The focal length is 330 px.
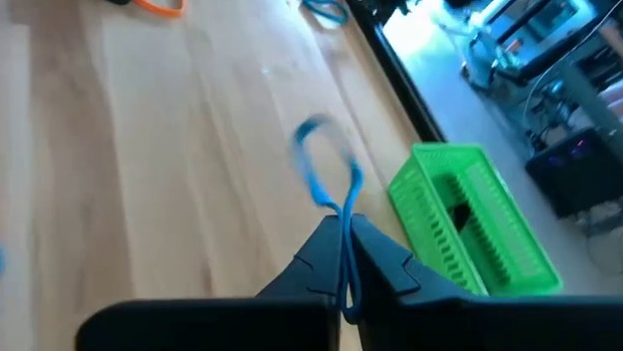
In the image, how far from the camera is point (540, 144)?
2.655m

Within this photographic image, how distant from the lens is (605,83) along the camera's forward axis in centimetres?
243.1

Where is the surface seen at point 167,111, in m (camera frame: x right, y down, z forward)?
(-0.110, -0.049, 0.251)

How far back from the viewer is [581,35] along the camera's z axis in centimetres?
250.9

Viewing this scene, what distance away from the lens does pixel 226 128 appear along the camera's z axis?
0.269 metres

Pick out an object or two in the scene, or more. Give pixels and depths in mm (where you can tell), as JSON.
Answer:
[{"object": "green basket", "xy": [472, 223], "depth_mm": 341}, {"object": "blue rubber band", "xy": [326, 184]}]

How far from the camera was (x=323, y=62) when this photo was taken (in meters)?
0.379

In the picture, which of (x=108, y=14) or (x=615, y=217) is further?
(x=615, y=217)

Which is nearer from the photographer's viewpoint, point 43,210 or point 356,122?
point 43,210

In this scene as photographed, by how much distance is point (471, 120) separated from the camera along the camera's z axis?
2.379 m

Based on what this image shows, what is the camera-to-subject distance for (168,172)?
0.745 ft

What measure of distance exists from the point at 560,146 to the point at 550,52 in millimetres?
986

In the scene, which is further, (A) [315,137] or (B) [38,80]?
(A) [315,137]

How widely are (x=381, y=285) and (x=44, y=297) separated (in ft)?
0.599

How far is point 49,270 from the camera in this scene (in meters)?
0.171

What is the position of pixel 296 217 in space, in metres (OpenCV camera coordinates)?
(-0.011, 0.033, 0.258)

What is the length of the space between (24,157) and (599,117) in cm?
305.4

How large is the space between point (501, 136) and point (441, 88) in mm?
620
